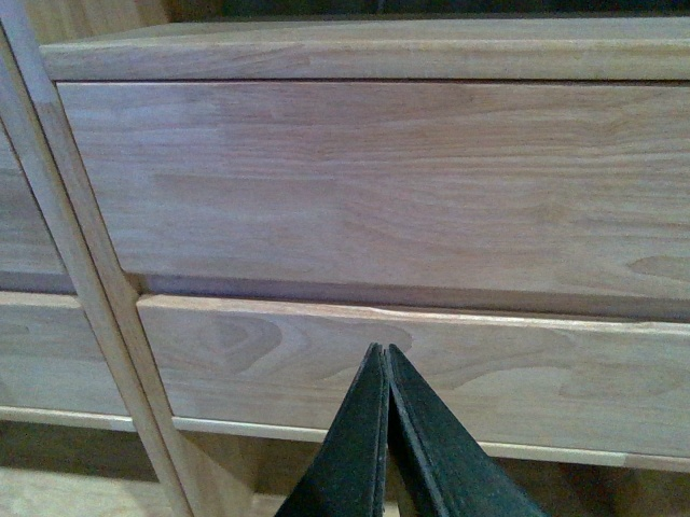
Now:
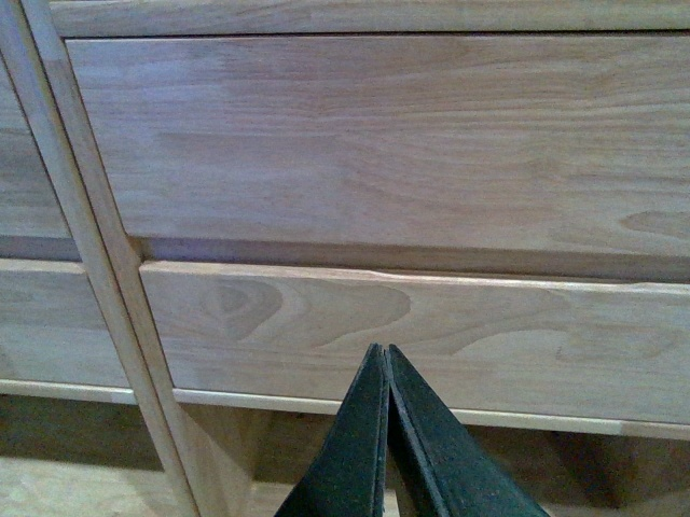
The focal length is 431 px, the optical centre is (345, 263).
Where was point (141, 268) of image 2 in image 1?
[138, 303]
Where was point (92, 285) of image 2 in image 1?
[88, 319]
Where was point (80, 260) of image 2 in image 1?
[76, 295]
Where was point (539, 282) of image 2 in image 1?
[543, 321]
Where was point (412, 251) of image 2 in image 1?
[414, 290]
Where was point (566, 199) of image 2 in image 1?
[572, 243]
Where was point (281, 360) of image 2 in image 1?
[281, 392]
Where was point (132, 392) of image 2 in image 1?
[130, 420]
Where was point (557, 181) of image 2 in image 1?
[563, 226]
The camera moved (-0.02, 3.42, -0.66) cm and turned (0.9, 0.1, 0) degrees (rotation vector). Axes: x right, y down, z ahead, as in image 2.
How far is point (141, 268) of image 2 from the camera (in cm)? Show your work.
Match in image 1: (138, 303)
Lens distortion: small
Corrected for the turn = (138, 303) rotated by (-0.9, -0.1, 0) degrees = (137, 310)
Parallax in y = 310 - 268 = 42 px
Pixels from centre = 310 - 263 = 47 px
Depth = (focal length * move down - pixels from centre * move ahead) / parallax = (431 * 3.42 - 47 * (-0.66)) / 42 = (1474.02 - (-31.02)) / 42 = 1505.04 / 42 = 35.8 cm
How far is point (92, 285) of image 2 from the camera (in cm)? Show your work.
Match in image 1: (88, 319)
Lens distortion: small
Corrected for the turn = (88, 319) rotated by (-0.9, -0.1, 0) degrees = (86, 326)
Parallax in y = 326 - 285 = 41 px
Pixels from centre = 326 - 263 = 63 px
Depth = (focal length * move down - pixels from centre * move ahead) / parallax = (431 * 3.42 - 63 * (-0.66)) / 41 = (1474.02 - (-41.58)) / 41 = 1515.6 / 41 = 37.0 cm
